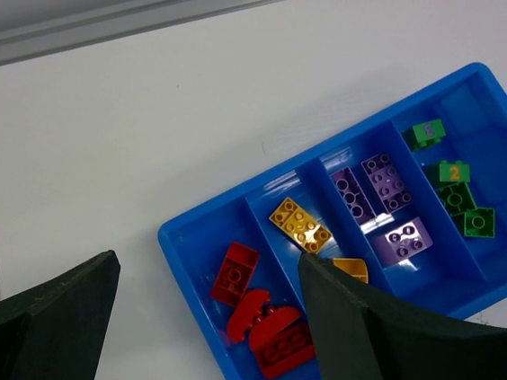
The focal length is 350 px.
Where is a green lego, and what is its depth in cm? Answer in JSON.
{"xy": [423, 135], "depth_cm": 36.8}
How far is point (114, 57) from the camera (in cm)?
42.8
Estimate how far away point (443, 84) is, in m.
0.326
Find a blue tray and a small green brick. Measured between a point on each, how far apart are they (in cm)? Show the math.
Blue tray: pixel (454, 278), depth ≈ 36.7 cm
Small green brick: pixel (456, 197), depth ≈ 36.2 cm
Gap in the image plane ≈ 8.6 cm
Depth gap = 36.7 − 36.2 = 0.5 cm
Straight-line distance = √(gap in the image plane² + depth gap²) = √(8.6² + 0.5²) = 8.6 cm
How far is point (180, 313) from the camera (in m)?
0.396
